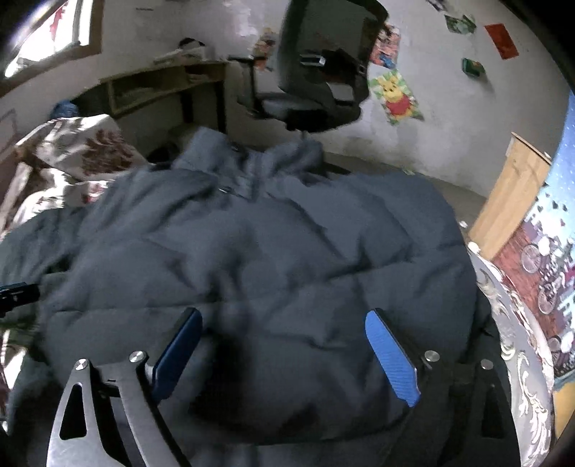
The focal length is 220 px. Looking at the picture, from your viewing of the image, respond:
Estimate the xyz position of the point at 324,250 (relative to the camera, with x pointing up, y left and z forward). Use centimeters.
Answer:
(0.0, -2.7, 14.1)

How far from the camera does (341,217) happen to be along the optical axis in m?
0.163

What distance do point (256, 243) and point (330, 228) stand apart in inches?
2.13

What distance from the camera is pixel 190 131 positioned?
1.117 metres

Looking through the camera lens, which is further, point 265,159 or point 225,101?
point 225,101

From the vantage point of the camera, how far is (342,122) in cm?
69.4

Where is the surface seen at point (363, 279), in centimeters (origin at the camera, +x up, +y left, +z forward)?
(-1.8, -5.0, 13.2)

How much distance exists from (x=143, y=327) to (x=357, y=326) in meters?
0.124

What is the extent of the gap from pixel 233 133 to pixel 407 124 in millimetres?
1339

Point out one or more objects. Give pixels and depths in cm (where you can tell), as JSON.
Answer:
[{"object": "black office chair", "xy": [316, 83], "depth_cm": 57.9}, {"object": "patterned cover", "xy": [532, 295]}, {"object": "wooden cabinet", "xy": [510, 201]}, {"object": "dark navy puffer jacket", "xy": [259, 252], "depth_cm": 14.6}, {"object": "wooden desk", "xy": [162, 86], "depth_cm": 67.7}]

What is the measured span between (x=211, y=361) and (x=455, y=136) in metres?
1.983

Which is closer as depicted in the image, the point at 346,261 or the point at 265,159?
the point at 346,261

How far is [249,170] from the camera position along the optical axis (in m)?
0.296

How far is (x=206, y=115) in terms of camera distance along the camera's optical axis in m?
1.416

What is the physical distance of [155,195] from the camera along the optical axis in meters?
0.241

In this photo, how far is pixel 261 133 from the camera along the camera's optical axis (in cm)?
151.7

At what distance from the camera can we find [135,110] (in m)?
0.576

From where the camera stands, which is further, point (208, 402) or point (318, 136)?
point (318, 136)
